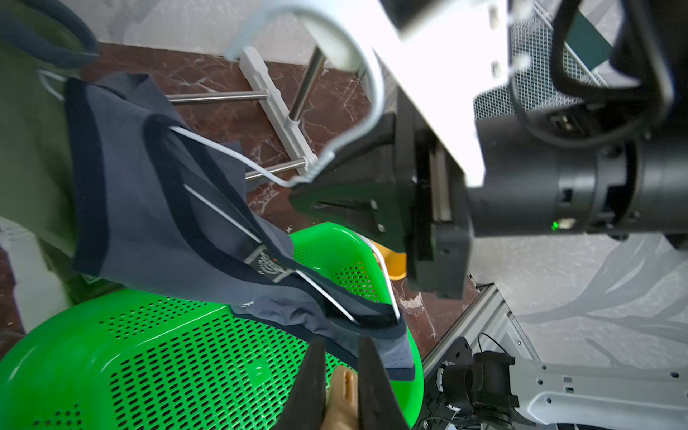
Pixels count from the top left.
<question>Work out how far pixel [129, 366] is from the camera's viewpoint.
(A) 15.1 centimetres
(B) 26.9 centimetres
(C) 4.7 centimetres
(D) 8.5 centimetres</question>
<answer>(B)</answer>
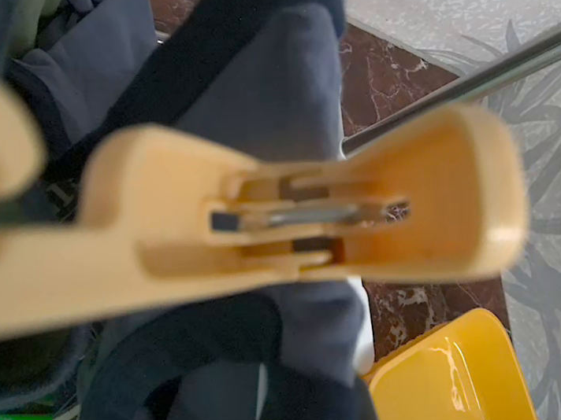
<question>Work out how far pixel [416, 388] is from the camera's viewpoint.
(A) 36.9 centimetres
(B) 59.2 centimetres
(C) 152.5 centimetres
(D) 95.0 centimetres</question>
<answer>(B)</answer>
